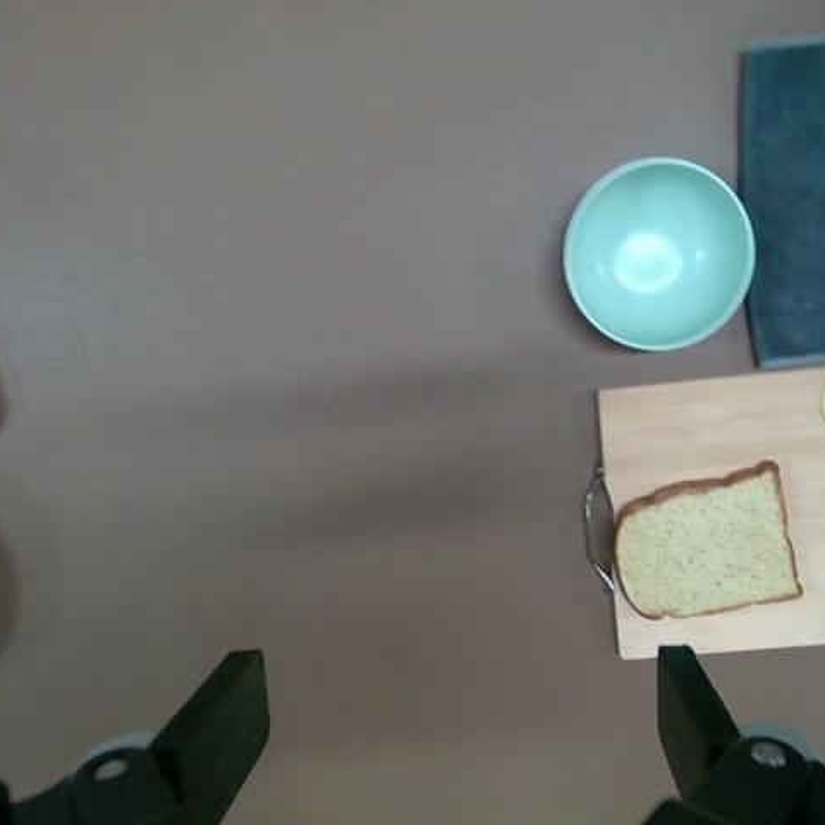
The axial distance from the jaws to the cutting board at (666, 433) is 0.37m.
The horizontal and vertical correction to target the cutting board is 0.14m right and 0.00m up.
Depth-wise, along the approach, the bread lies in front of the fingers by 0.38m.
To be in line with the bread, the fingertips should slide 0.17m right.
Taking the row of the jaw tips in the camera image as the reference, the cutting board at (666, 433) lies above it.
